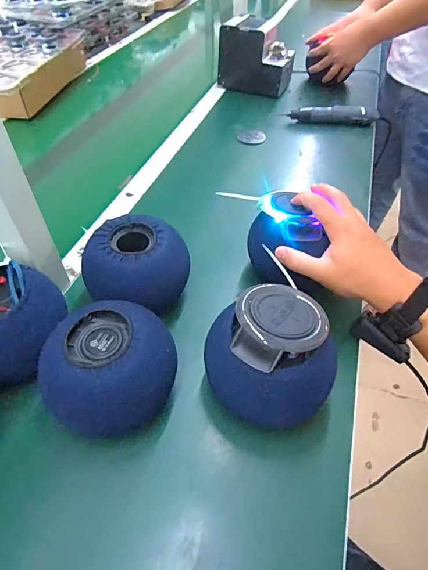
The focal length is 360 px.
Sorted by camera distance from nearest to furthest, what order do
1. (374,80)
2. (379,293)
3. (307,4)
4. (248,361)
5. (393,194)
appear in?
(248,361), (379,293), (374,80), (393,194), (307,4)

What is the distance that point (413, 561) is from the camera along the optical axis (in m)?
1.101

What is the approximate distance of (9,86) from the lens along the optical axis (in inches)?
29.66

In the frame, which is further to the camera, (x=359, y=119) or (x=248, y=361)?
(x=359, y=119)

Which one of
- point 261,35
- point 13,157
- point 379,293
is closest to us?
point 13,157

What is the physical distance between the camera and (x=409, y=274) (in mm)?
402

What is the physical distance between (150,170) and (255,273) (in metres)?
0.356

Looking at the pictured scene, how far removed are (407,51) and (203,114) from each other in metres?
0.576

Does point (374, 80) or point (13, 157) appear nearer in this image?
point (13, 157)

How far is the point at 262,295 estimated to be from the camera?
370mm

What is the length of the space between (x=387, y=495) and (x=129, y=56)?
176.4 cm

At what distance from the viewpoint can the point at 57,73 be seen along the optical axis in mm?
885

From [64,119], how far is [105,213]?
54.7 cm

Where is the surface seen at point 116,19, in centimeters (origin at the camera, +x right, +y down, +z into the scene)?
(-33.0, -90.2, 123.7)

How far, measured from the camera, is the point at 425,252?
1251mm

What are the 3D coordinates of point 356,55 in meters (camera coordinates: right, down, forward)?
(0.357, -0.577, 0.915)

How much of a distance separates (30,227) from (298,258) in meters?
0.312

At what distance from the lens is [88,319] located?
373mm

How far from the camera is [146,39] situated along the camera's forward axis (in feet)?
4.827

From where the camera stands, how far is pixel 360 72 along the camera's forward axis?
1071 mm

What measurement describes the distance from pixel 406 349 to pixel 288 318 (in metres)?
0.186

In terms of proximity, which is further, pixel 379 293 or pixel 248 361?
pixel 379 293

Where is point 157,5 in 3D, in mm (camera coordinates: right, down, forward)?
(-225, -1123, 1464)
